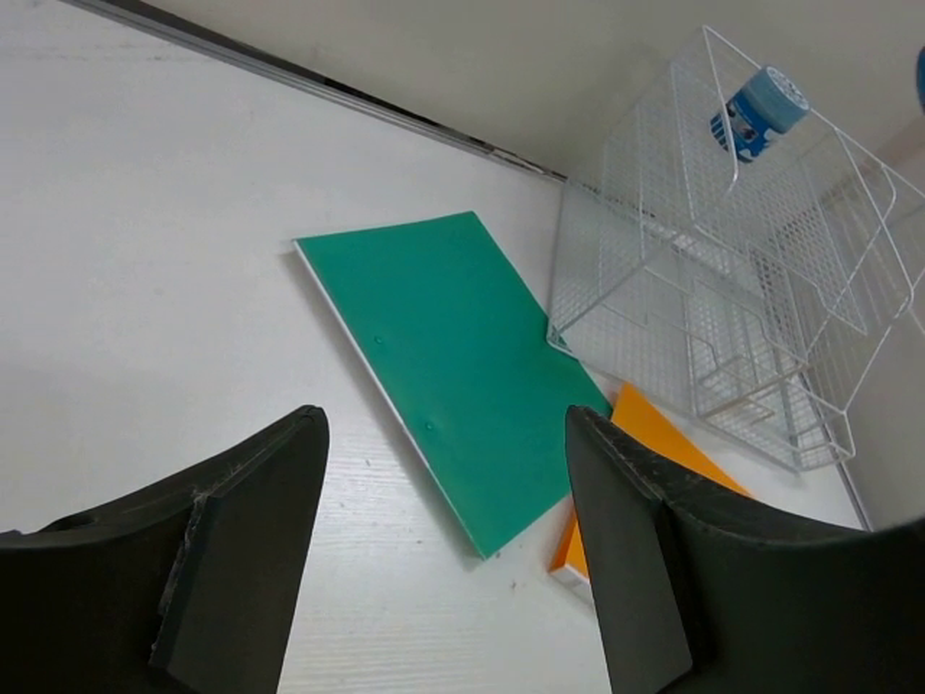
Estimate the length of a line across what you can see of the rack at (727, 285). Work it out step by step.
Actual span ≈ 39.8 cm
Opposite edges: (665, 403), (817, 114)
Apparent span = √((817 - 665)² + (403 - 114)²) = 327 px
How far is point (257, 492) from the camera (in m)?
0.10
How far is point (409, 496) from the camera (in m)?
0.45
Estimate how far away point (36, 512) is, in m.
0.33
